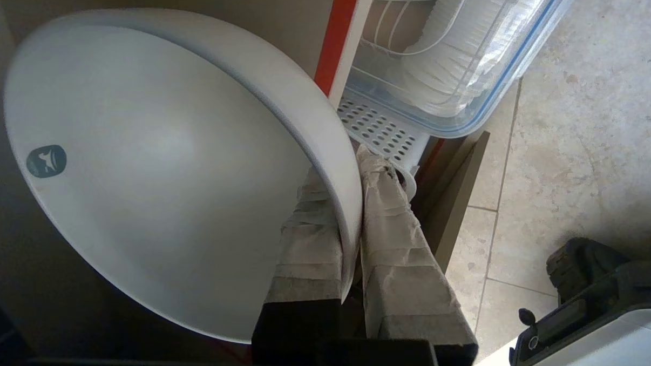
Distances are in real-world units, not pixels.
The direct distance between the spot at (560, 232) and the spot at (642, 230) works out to 0.115m.
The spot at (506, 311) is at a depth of 0.814m.
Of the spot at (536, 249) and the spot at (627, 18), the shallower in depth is the spot at (627, 18).
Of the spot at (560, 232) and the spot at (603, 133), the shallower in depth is the spot at (603, 133).
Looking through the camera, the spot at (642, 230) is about 0.586m away.
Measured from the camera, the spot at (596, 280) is 0.528m away.
